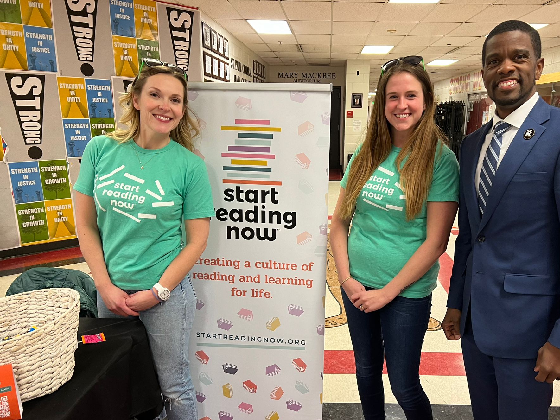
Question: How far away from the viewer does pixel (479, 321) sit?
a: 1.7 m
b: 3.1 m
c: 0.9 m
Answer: a

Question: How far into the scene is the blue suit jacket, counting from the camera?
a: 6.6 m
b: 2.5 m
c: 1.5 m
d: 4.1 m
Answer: c

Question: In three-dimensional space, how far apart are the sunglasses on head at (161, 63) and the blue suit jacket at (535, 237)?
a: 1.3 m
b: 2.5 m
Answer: a

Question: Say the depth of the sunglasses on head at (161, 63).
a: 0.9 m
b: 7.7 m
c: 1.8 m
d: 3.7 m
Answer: c

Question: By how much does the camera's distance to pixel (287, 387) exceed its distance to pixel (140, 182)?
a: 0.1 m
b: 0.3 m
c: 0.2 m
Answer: b

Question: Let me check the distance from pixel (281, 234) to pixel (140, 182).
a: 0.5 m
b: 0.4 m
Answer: a

